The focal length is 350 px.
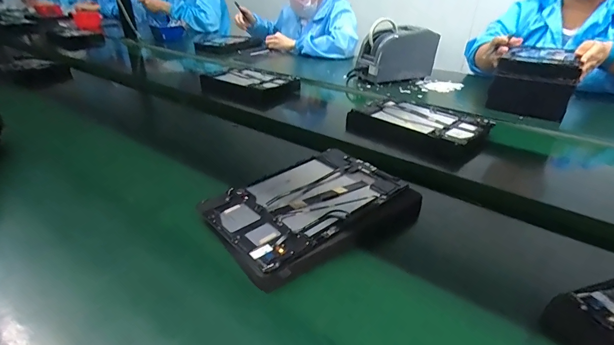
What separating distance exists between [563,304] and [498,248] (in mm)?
530

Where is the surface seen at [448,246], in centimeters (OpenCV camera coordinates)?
(33.5, 17.5, 81.7)

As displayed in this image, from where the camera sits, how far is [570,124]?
3.172 ft

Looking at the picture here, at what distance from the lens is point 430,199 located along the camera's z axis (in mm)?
801

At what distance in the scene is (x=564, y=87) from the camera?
0.740m

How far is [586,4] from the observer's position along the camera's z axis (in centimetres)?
89.9

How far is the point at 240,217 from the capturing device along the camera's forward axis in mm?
410

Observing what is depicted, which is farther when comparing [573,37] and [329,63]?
[329,63]

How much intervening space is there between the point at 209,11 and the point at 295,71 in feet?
2.691

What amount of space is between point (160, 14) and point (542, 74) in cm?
187.8

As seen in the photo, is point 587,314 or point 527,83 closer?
point 587,314

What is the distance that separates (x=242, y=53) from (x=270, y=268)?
1263 millimetres

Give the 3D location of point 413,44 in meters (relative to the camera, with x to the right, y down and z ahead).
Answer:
(0.297, -0.360, 0.965)

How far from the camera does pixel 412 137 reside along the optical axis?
0.694m

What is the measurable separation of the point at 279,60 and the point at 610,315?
4.540ft

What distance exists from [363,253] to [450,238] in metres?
0.508

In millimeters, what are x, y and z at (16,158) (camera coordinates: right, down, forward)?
(-482, -23, 573)

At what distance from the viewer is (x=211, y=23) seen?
6.173ft

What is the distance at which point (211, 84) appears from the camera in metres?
0.984

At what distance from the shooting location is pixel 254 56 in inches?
57.42

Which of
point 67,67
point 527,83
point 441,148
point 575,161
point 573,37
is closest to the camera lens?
point 441,148

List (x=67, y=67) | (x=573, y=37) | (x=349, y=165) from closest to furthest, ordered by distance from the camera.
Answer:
(x=349, y=165)
(x=573, y=37)
(x=67, y=67)

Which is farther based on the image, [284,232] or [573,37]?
[573,37]
